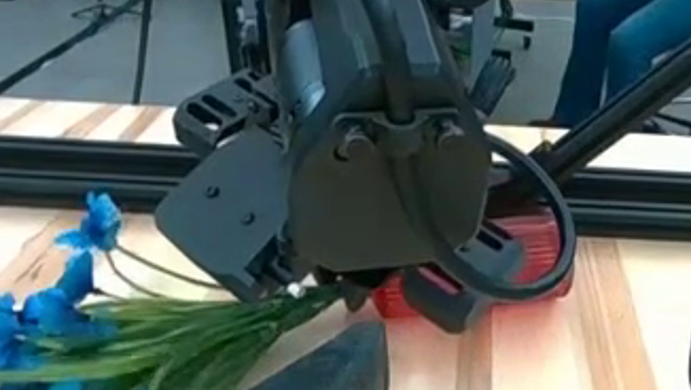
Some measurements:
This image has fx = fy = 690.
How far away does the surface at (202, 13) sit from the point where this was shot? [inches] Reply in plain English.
From the lens, the surface at (202, 13) is about 151.7 in away.
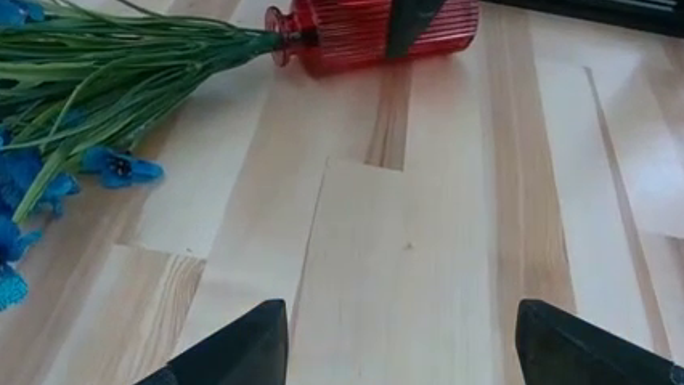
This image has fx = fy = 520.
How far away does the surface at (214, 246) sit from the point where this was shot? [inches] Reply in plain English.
From the lens, the surface at (214, 246) is about 9.7 in away.
